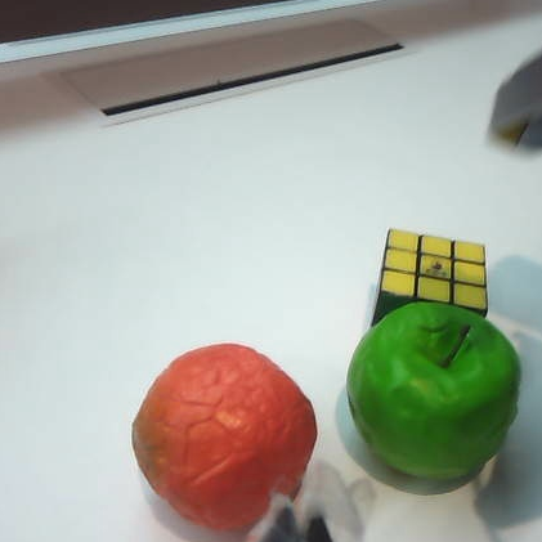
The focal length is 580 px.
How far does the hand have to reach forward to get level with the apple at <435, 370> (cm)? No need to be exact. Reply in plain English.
Approximately 14 cm.
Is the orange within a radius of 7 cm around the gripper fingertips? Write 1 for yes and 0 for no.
0
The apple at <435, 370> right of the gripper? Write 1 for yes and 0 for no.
1
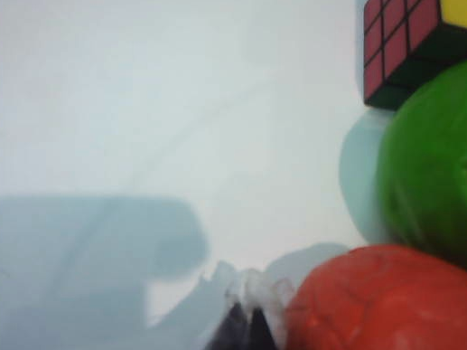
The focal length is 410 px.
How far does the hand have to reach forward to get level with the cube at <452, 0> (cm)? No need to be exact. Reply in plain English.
Approximately 9 cm.
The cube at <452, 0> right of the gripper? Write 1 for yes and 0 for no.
1
